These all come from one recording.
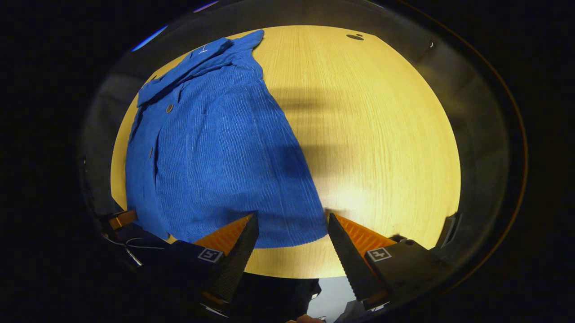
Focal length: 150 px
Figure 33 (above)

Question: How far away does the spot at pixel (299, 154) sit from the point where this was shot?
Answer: 168mm.

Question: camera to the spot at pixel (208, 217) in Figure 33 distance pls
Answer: 161mm.

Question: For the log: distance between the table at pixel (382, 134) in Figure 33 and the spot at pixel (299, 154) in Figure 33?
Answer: 119mm.

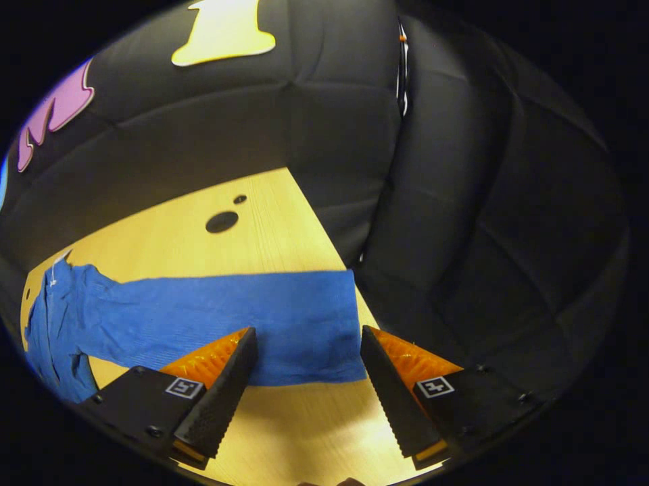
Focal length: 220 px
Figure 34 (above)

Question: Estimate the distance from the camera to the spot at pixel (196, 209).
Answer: 353mm.

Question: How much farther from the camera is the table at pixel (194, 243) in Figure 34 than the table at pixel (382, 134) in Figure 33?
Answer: 127mm.

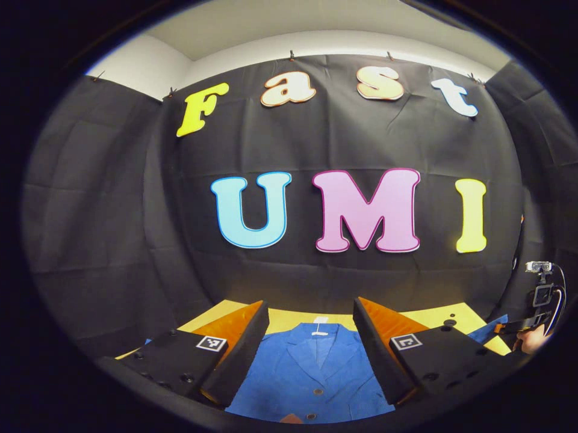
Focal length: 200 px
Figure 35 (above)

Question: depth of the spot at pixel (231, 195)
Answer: 752mm.

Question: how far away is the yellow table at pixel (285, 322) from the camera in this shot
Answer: 675mm.

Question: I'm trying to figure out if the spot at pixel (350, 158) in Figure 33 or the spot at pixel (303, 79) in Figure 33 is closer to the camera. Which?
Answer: The spot at pixel (350, 158) in Figure 33.

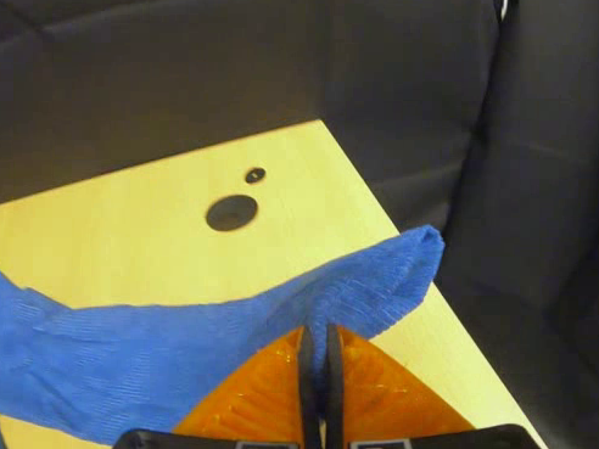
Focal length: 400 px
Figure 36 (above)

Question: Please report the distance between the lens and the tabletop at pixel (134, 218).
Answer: 408mm.

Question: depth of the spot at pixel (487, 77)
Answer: 523mm.

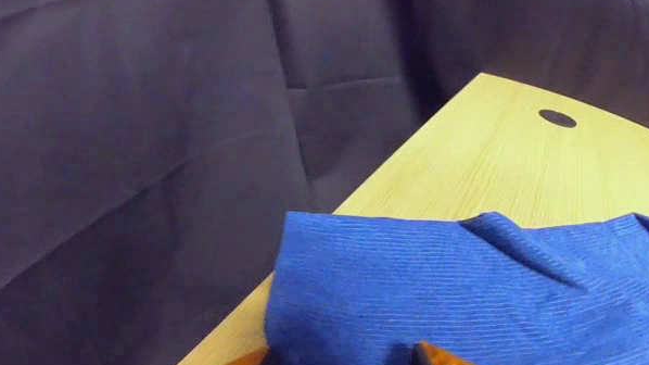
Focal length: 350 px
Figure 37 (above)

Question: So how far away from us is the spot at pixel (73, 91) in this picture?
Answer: 352mm.

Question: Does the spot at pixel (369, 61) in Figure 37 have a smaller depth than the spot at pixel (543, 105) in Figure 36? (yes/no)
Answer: No.

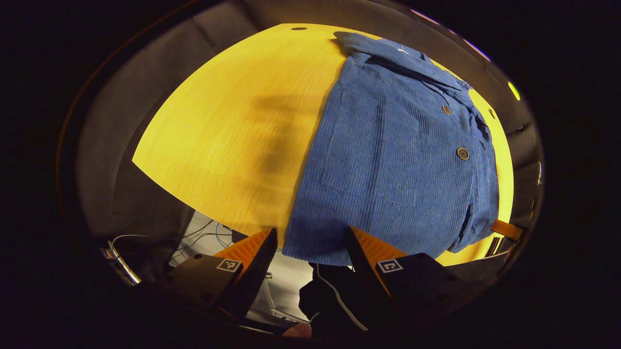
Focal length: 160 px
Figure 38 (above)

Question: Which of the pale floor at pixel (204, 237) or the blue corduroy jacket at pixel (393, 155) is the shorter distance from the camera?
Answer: The blue corduroy jacket.

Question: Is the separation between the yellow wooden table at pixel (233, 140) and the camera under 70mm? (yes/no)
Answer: No.

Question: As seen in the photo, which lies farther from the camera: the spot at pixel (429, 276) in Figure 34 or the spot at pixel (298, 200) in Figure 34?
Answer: The spot at pixel (429, 276) in Figure 34.

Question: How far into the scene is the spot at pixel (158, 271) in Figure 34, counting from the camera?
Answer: 247mm.

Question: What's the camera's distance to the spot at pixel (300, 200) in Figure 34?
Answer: 356mm.

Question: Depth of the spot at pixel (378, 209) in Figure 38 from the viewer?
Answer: 151mm.

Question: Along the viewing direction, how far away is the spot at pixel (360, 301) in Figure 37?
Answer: 171mm.

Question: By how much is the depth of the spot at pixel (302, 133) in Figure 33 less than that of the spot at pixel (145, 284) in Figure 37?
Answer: 323mm.

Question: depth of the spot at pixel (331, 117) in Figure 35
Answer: 589mm.

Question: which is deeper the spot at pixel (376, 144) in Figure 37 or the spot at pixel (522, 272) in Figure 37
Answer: The spot at pixel (376, 144) in Figure 37.

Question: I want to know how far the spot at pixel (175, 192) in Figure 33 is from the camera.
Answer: 166mm.

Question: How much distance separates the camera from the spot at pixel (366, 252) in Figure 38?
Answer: 98mm.

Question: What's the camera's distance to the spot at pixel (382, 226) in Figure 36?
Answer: 351mm.

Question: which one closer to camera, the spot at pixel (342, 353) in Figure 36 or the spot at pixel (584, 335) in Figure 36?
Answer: The spot at pixel (342, 353) in Figure 36.

